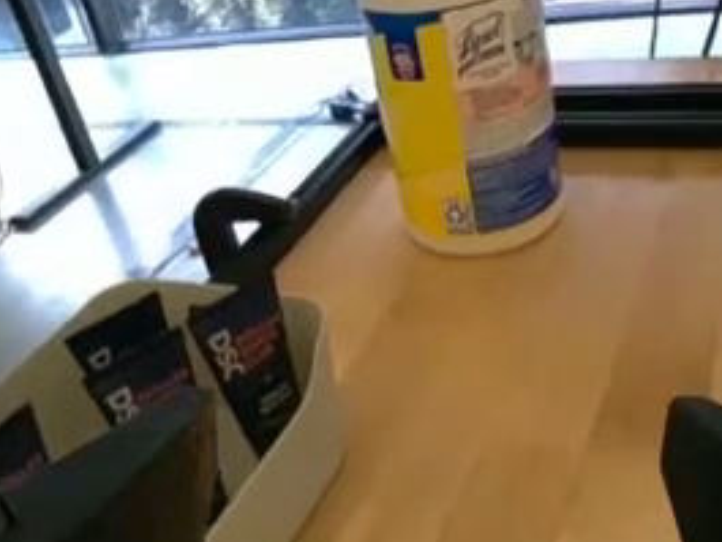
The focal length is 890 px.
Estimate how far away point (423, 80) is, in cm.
50.8
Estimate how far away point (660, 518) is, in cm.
36.8
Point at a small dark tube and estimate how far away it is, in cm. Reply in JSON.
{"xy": [115, 336], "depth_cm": 39.3}
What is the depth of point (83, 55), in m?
4.263
